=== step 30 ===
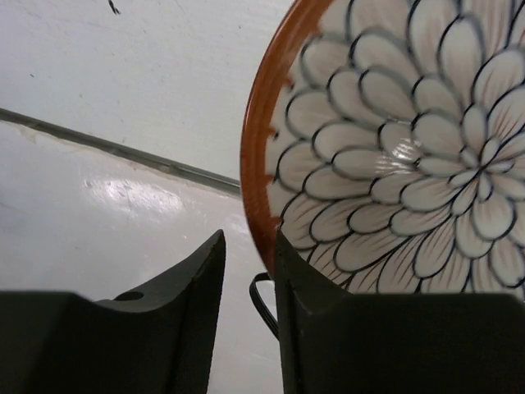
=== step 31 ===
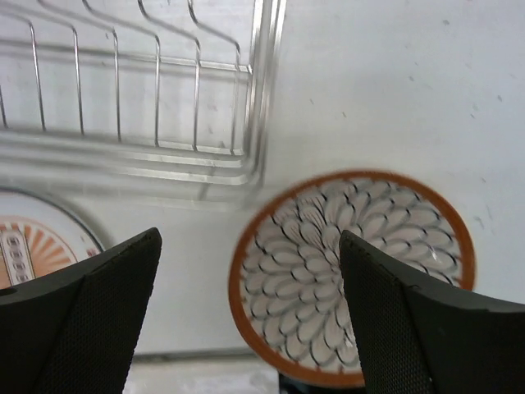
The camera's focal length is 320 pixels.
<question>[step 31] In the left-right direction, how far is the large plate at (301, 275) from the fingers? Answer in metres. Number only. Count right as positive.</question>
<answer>0.041</answer>
